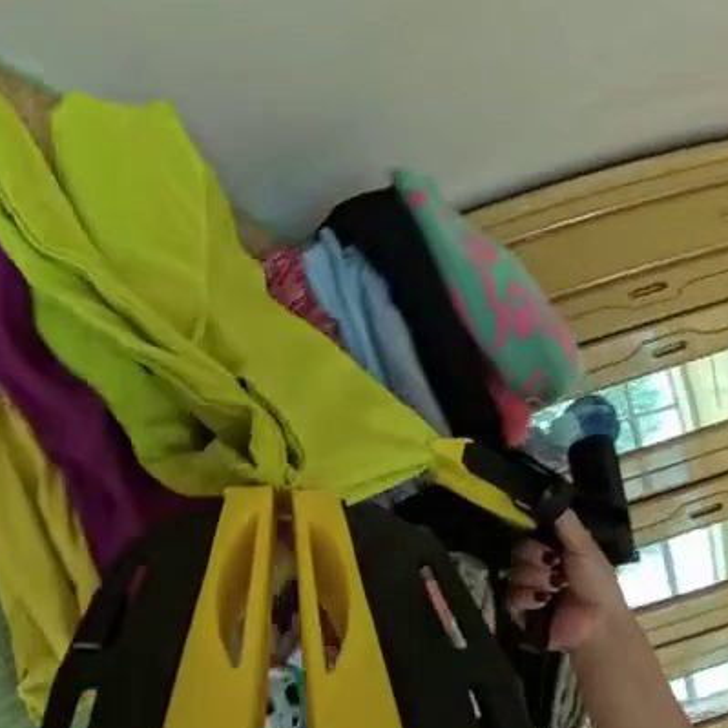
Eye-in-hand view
The surface at (681, 247) is how far from the camera? A rough figure will do. Write numbers in words.
Nine hundred eight millimetres
Compute the depth of the surface at (395, 374) in camera coordinates. A rough figure will do. Write numbers in words.
Four hundred seventy-nine millimetres
Say the depth of the surface at (373, 356). A rough figure will do. Write numbers in words.
Four hundred eighty-two millimetres
